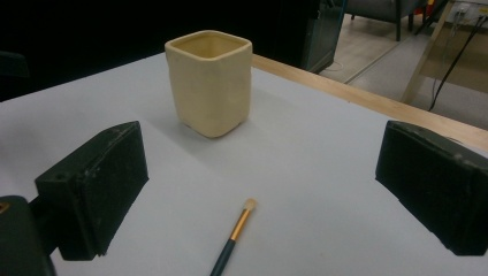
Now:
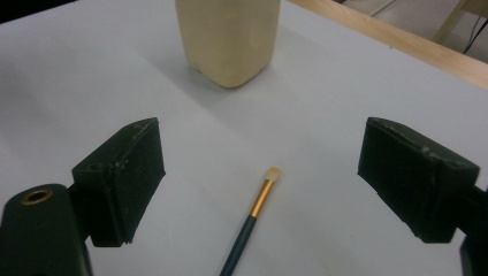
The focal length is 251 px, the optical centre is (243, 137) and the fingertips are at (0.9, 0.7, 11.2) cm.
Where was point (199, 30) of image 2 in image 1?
[187, 91]
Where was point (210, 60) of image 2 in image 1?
[196, 115]
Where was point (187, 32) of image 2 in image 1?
[177, 94]
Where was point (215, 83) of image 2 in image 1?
[202, 134]
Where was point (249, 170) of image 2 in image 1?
[229, 203]
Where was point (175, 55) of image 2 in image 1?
[168, 114]
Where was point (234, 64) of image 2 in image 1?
[216, 117]
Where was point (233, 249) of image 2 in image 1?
[214, 268]
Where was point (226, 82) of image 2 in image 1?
[210, 132]
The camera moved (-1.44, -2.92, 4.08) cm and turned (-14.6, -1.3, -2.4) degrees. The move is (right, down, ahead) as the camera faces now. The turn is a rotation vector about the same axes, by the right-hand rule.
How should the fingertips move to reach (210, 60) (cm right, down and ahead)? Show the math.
In image 1: (196, 115)
Lens distortion: small
With the camera's turn undone = (196, 115) rotated by (14.6, 1.3, 2.4) degrees = (202, 46)
Disparity in y = 46 - 60 = -14 px
Pixels from centre = 46 - 137 = -91 px
Depth = (focal length * move down - pixels from centre * move ahead) / disparity = (251 * (-2.92) - (-91) * 4.08) / (-14) = (-732.92 - (-371.28)) / (-14) = -361.64 / (-14) = 25.8 cm
Right of the camera = (x - centre x) * depth / focal length = (210 - 243) * 25.8 / 251 = -3.4 cm
Down from the camera = (y - centre y) * depth / focal length = (60 - 137) * 25.8 / 251 = -7.9 cm
From the fingertips = (right, down, depth) - fingertips = (-3.4, -7.9, 25.8) - (0.9, 0.7, 11.2) = (-4.3, -8.6, 14.6) cm
Between the fingers? no
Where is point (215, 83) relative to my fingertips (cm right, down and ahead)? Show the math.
In image 1: (202, 134)
Lens distortion: small
With the camera's turn undone = (202, 134) rotated by (14.6, 1.3, 2.4) degrees = (208, 67)
Disparity in y = 67 - 83 = -16 px
Pixels from centre = 67 - 137 = -70 px
Depth = (focal length * move down - pixels from centre * move ahead) / disparity = (251 * (-2.92) - (-70) * 4.08) / (-16) = (-732.92 - (-285.6)) / (-16) = -447.32 / (-16) = 28.0 cm
Right of the camera = (x - centre x) * depth / focal length = (215 - 243) * 28.0 / 251 = -3.1 cm
Down from the camera = (y - centre y) * depth / focal length = (83 - 137) * 28.0 / 251 = -6.0 cm
From the fingertips = (right, down, depth) - fingertips = (-3.1, -6.0, 28.0) - (0.9, 0.7, 11.2) = (-4.0, -6.7, 16.8) cm
Between the fingers? no
